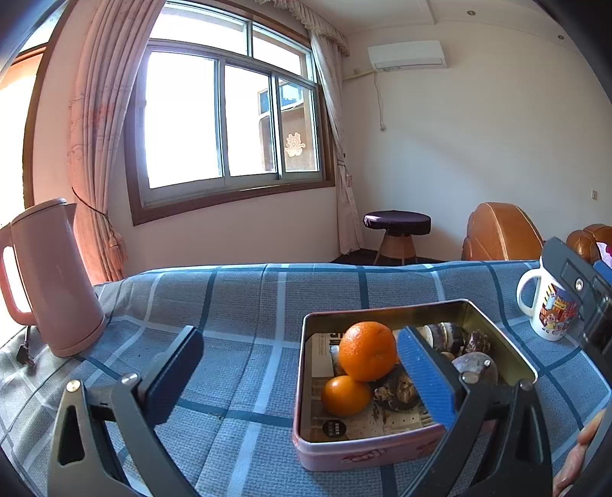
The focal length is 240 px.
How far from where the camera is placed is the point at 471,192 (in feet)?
5.645

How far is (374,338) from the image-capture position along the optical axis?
16.0 cm

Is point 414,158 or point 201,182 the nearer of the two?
point 201,182

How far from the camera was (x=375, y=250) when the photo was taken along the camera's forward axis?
2476 mm

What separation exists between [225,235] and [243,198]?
262mm

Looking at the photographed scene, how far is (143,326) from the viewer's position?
0.936 ft

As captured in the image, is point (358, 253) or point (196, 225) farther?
point (358, 253)

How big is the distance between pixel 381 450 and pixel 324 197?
2.159 meters

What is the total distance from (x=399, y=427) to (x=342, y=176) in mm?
2306

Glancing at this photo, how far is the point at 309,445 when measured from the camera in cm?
10.3

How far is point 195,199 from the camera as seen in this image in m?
1.134

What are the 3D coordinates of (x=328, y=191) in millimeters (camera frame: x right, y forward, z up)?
(287, 2180, 676)

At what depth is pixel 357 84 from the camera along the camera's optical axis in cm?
196.2

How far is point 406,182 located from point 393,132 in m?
0.548

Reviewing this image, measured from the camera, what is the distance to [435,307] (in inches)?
9.18

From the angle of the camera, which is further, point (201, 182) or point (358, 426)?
point (201, 182)

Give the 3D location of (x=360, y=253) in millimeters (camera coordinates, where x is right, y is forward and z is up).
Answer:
(669, 2492, 92)
